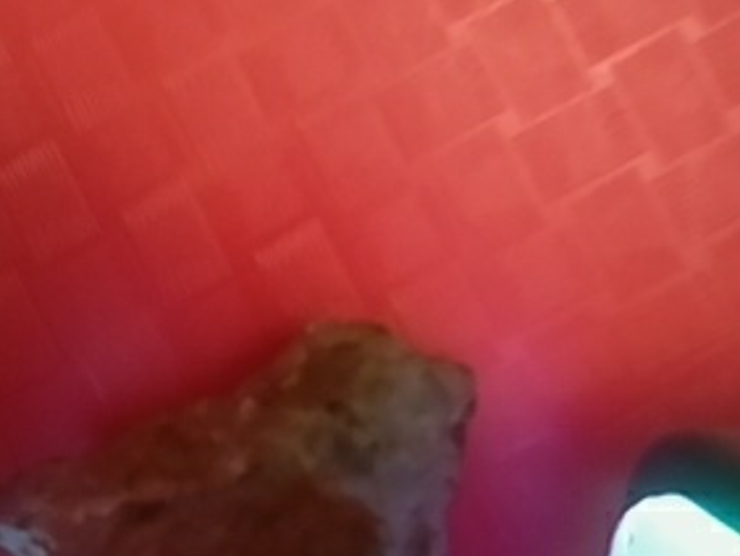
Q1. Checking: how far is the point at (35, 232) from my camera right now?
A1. about 72 mm

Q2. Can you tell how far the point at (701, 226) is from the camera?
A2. about 77 mm

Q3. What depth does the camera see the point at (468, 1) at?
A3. about 73 mm

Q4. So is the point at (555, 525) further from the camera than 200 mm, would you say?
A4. no

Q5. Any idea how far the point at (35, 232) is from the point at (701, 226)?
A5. about 57 mm

